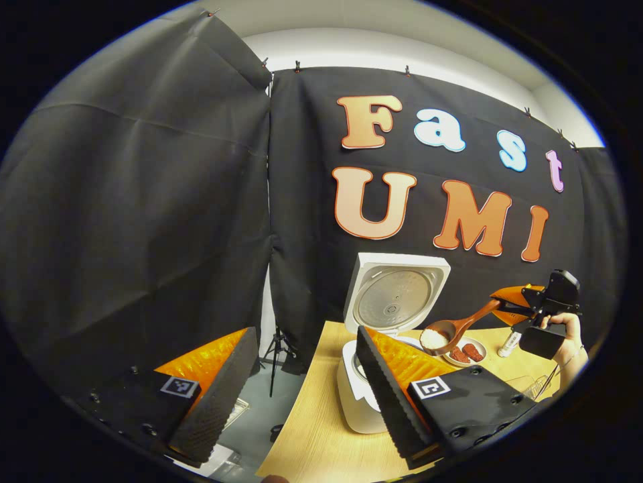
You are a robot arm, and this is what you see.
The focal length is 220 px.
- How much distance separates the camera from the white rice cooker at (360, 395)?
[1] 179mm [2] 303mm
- [2] 303mm
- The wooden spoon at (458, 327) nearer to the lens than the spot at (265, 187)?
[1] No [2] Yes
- [2] Yes
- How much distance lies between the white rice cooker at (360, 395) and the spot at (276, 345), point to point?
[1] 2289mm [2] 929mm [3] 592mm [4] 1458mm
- [2] 929mm
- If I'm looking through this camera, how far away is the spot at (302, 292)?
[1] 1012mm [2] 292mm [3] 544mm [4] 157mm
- [1] 1012mm
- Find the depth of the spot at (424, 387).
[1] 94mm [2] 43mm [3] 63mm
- [3] 63mm
